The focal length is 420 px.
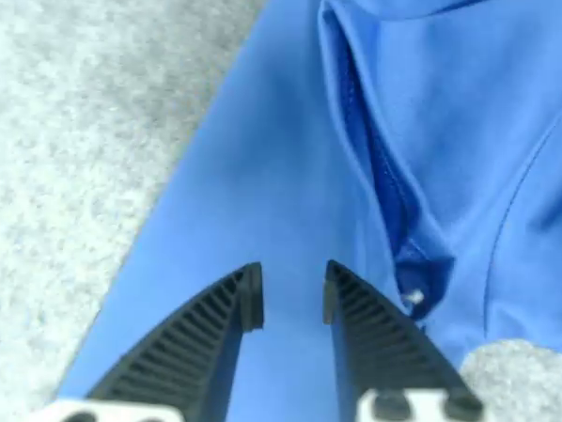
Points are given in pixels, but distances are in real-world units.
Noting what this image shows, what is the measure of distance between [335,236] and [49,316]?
140 millimetres

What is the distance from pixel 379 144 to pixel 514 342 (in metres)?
0.098

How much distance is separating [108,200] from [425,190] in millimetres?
133

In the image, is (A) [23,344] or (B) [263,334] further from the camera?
(A) [23,344]

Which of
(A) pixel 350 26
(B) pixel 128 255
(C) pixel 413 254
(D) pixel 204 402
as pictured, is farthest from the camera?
(B) pixel 128 255

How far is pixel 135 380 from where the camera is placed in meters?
0.083

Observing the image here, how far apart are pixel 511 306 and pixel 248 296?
4.24 inches

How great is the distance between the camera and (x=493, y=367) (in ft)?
0.572

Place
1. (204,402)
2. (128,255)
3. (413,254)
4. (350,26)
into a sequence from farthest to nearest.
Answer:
(128,255), (413,254), (350,26), (204,402)

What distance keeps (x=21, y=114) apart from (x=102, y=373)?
0.405ft

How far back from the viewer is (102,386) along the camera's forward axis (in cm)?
8.0

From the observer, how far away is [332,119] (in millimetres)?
165

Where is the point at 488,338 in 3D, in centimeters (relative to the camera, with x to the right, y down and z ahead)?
(8.2, 5.0, 16.8)

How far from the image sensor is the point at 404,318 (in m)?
0.105

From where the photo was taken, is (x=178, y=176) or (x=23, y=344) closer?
(x=178, y=176)

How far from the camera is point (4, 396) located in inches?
8.36

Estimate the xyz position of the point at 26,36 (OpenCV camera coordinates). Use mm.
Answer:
(-109, -75, 181)

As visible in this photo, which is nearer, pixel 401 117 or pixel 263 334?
pixel 401 117

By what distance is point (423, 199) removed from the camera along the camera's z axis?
15.7 centimetres

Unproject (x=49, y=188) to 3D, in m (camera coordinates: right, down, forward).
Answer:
(-0.104, -0.010, 0.191)

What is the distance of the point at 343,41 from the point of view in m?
0.148

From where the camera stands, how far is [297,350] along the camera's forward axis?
179 mm
